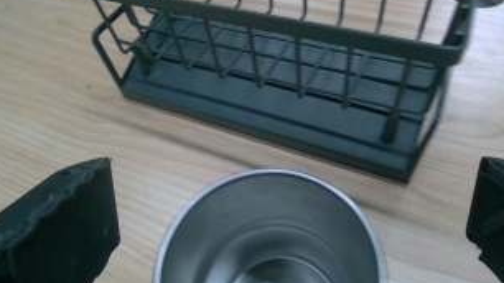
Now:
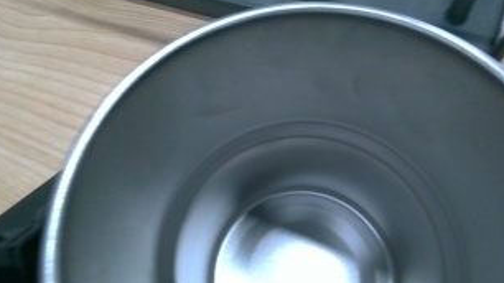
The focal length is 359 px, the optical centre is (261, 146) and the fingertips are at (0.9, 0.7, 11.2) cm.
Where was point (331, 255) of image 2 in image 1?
out of view
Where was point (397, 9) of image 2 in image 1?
[349, 133]
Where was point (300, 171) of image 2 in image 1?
[278, 244]
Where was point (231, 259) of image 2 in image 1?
out of view
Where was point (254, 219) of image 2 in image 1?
[250, 276]
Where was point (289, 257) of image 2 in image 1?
out of view
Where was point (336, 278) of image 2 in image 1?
out of view
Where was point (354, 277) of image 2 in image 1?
out of view
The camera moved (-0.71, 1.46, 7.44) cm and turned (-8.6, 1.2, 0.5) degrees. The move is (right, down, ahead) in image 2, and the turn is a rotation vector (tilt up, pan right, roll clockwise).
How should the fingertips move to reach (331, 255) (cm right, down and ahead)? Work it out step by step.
Same point in image 1: out of view, so can't triangulate
Depth ≈ 12.1 cm
Right of the camera = (x - centre x) * depth / focal length = (331 - 261) * 12.1 / 359 = 2.4 cm
Down from the camera = (y - centre y) * depth / focal length = (255 - 146) * 12.1 / 359 = 3.7 cm
From the fingertips = (right, down, depth) - fingertips = (2.4, 3.7, 12.1) - (0.9, 0.7, 11.2) = (1.5, 3.0, 0.9) cm
Between the fingers? no
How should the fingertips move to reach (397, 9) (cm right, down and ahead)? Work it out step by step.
Same point in image 1: (349, 133)
Lens distortion: small
With the camera's turn undone = (349, 133) rotated by (8.6, -1.2, -0.5) degrees = (342, 78)
Disparity in y = 78 - 9 = 69 px
Pixels from centre = 78 - 146 = -68 px
Depth = (focal length * move down - pixels from centre * move ahead) / disparity = (359 * 1.46 - (-68) * 7.44) / 69 = (524.14 - (-505.92)) / 69 = 1030.06 / 69 = 14.9 cm
Right of the camera = (x - centre x) * depth / focal length = (397 - 261) * 14.9 / 359 = 5.6 cm
Down from the camera = (y - centre y) * depth / focal length = (9 - 146) * 14.9 / 359 = -5.7 cm
From the fingertips = (right, down, depth) - fingertips = (5.6, -5.7, 14.9) - (0.9, 0.7, 11.2) = (4.7, -6.4, 3.7) cm
Between the fingers? no
